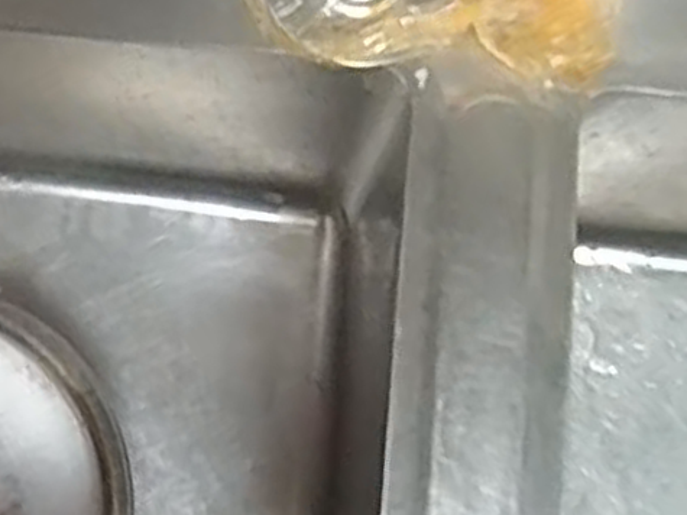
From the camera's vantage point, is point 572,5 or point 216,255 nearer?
point 572,5

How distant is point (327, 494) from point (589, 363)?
0.19 m

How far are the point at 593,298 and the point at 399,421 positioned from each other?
0.30 m

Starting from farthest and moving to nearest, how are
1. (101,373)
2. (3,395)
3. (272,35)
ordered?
(101,373) → (3,395) → (272,35)

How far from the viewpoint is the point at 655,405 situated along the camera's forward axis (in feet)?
2.27

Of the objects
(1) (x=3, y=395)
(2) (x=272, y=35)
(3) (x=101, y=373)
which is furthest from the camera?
(3) (x=101, y=373)

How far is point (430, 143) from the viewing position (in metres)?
0.45

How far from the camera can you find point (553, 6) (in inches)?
18.11

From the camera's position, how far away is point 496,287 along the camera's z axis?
0.44m

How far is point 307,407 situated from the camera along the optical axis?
654 mm

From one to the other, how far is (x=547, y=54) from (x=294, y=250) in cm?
25.1

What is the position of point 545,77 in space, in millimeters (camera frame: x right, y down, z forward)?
(85, -78, 463)

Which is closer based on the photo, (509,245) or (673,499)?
(509,245)

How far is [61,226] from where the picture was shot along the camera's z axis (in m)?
0.66

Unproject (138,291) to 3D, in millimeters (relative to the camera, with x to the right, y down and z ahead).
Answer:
(-134, 22, 664)

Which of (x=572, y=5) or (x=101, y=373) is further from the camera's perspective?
(x=101, y=373)

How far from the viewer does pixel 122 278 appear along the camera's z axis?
664 mm

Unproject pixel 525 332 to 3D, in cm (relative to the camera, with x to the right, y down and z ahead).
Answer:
(7.2, 3.0, 43.9)

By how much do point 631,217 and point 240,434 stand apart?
0.27 m

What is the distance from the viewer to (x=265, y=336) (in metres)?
0.66

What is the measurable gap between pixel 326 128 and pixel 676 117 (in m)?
0.18

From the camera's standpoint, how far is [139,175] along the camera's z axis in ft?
2.18

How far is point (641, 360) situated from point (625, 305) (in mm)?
36
